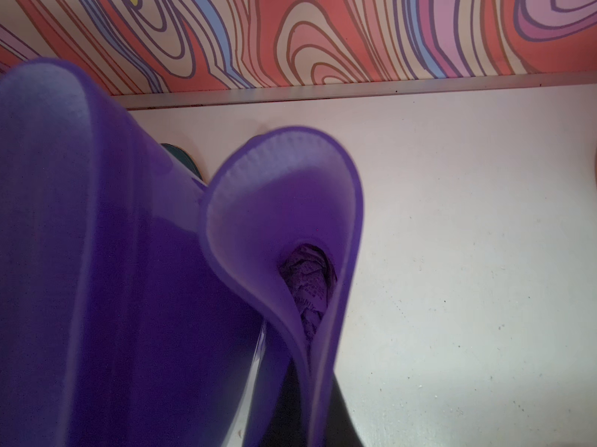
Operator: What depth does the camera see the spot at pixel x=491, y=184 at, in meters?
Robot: Its depth is about 0.325 meters.
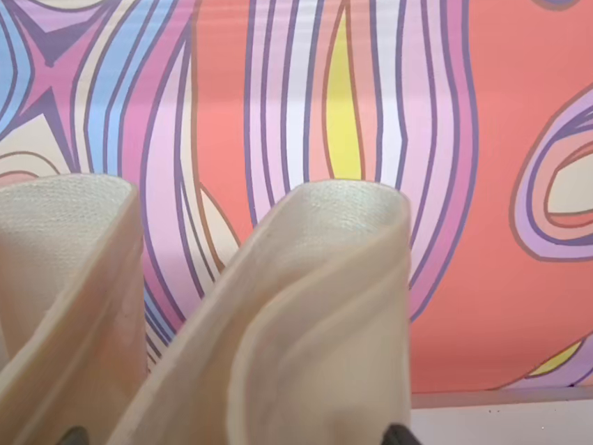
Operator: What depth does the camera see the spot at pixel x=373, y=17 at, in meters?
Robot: Its depth is about 0.342 meters.
